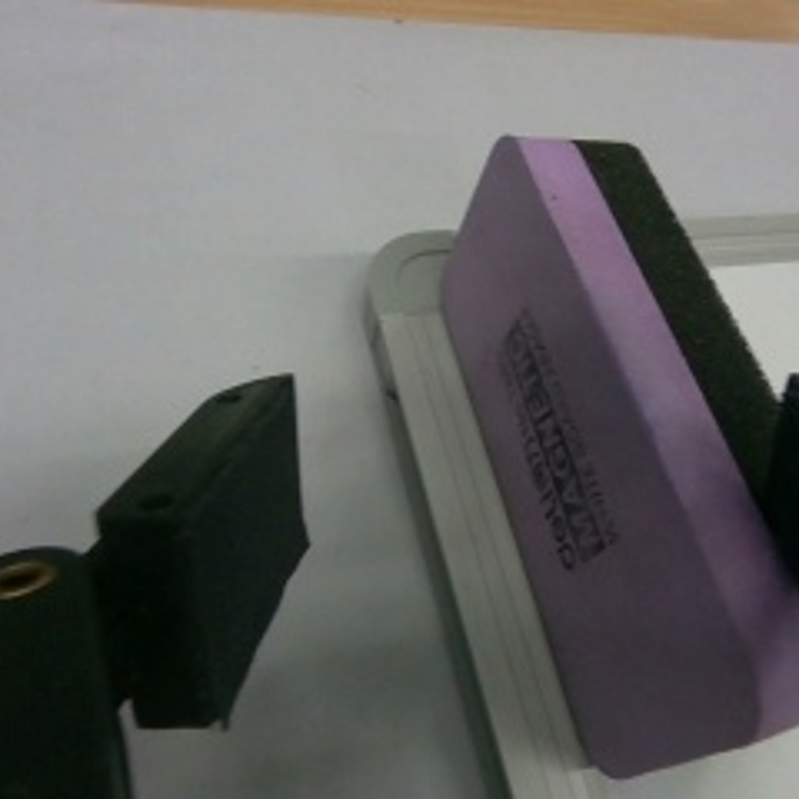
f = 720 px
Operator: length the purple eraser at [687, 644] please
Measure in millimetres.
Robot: 101mm
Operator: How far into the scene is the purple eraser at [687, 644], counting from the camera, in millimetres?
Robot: 98mm
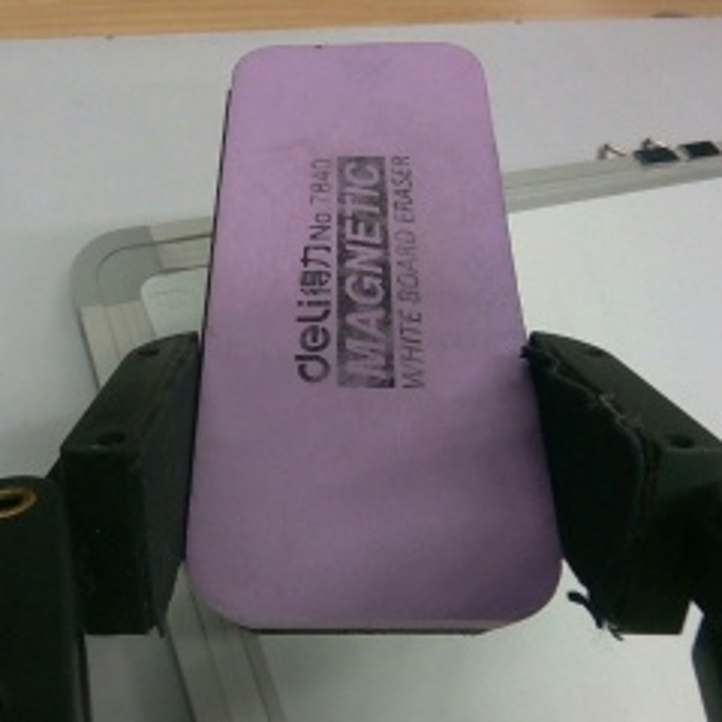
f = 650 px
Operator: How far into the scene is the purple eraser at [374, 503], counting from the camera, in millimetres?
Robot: 83mm
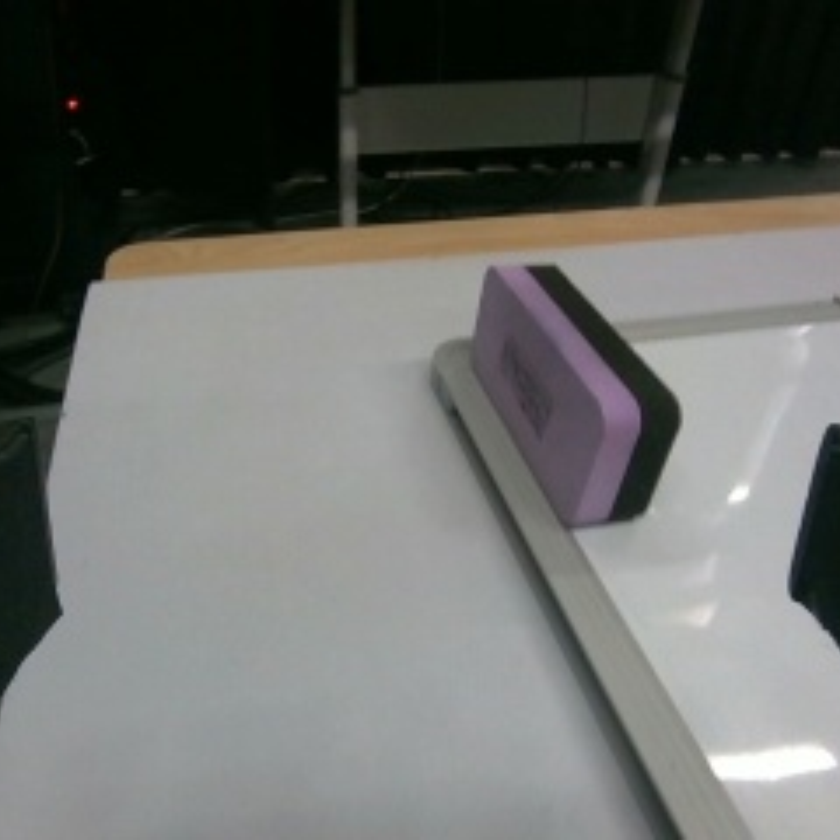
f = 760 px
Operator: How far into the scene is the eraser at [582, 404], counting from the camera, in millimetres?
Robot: 242mm
